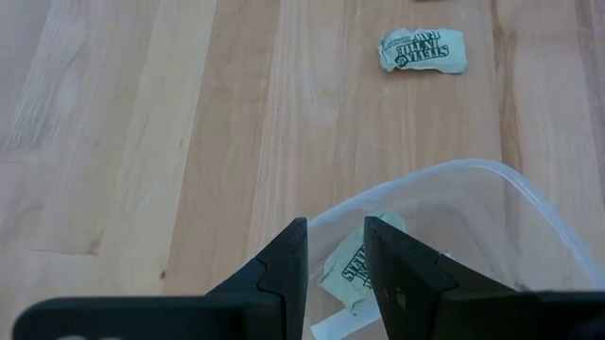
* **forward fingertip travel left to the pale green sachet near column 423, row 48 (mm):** 107
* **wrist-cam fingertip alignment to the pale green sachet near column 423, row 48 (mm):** right by 62, up by 64
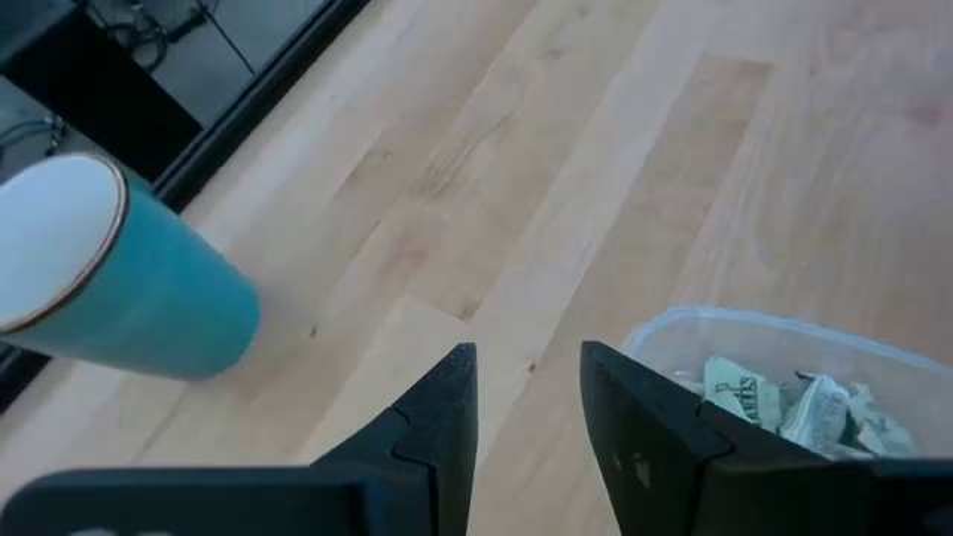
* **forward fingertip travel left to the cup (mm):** 110
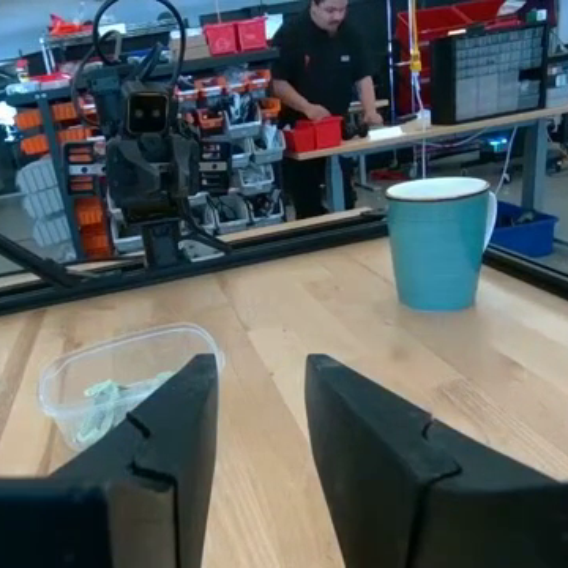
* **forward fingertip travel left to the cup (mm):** 366
